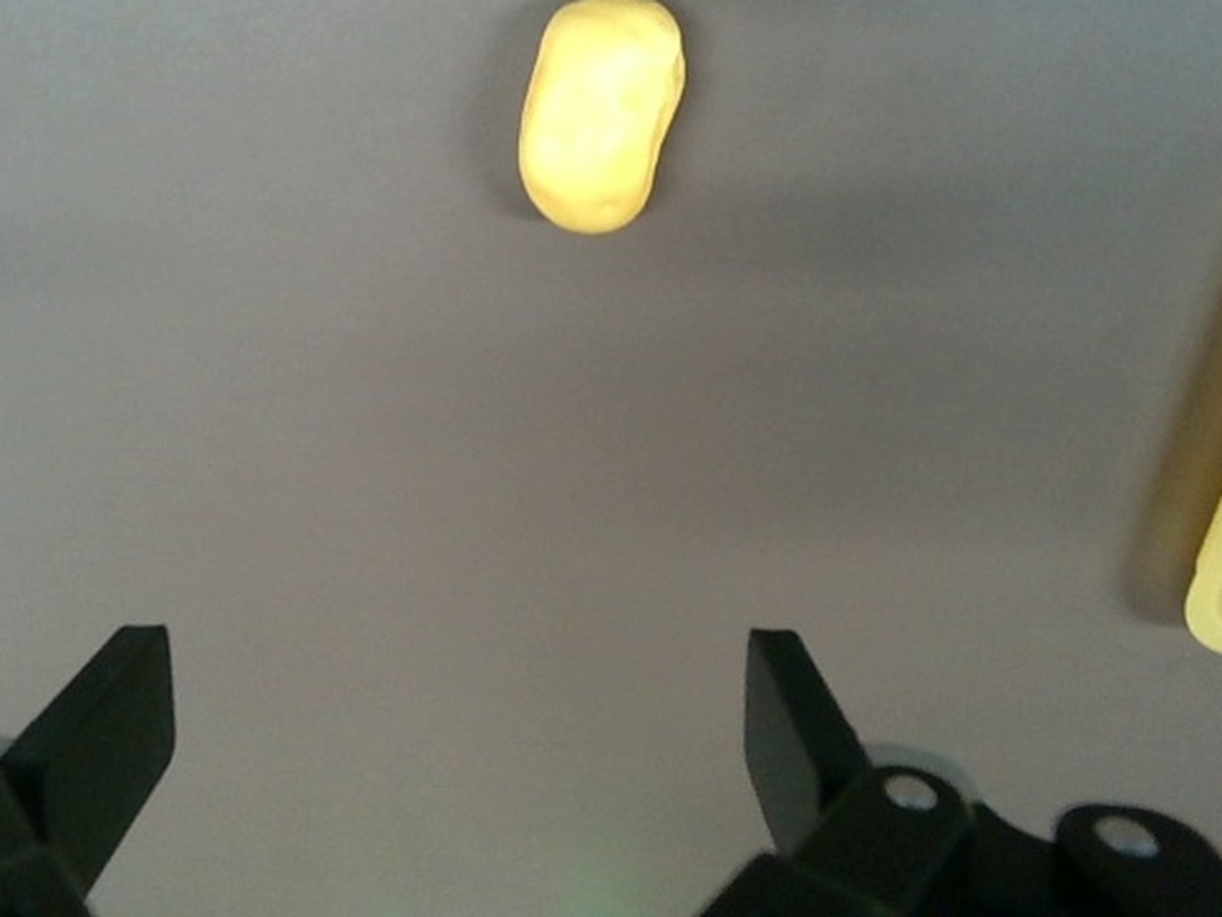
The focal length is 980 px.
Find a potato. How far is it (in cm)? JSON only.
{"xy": [611, 71], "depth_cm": 33.7}
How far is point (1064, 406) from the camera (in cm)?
44.5
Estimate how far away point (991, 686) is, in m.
0.508
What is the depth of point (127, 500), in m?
0.471
